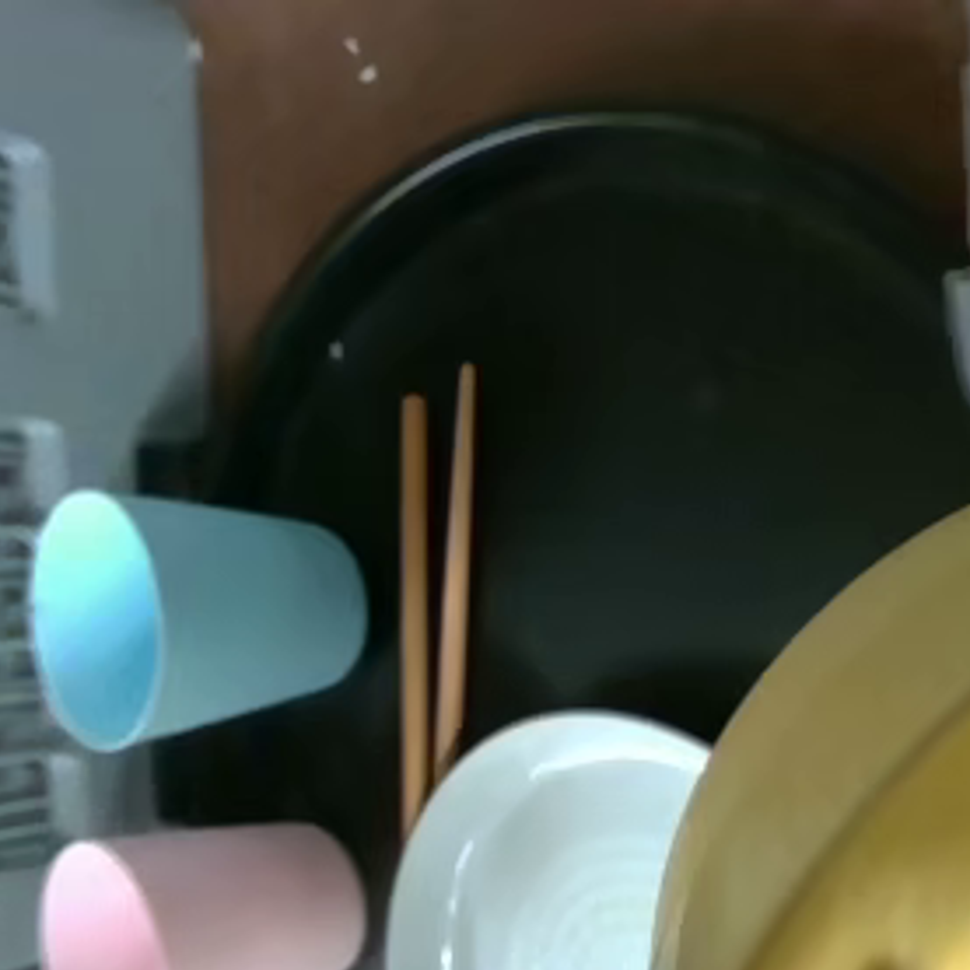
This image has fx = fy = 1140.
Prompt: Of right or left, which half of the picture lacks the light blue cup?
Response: right

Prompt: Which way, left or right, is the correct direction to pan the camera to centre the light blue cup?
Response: left

